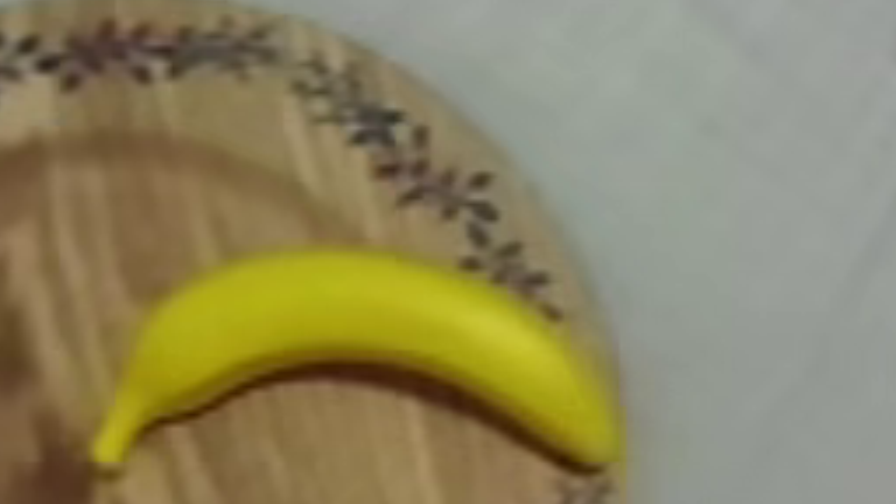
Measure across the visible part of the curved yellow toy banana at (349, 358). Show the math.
Real size ≈ 13.5 cm
Endpoints: (131, 358), (586, 358)
Apparent size = 586 - 131 = 455 px
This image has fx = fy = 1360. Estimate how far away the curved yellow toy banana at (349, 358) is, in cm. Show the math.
Distance = focal length * real size / apparent size = 1360 * 13.5 / 455 = 40.4 cm
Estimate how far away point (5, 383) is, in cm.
40.4
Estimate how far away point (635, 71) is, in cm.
46.2
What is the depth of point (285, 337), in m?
0.397
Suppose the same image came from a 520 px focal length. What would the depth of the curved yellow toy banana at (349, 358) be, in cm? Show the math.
Distance = focal length * real size / apparent size = 520 * 13.5 / 455 = 15.4 cm
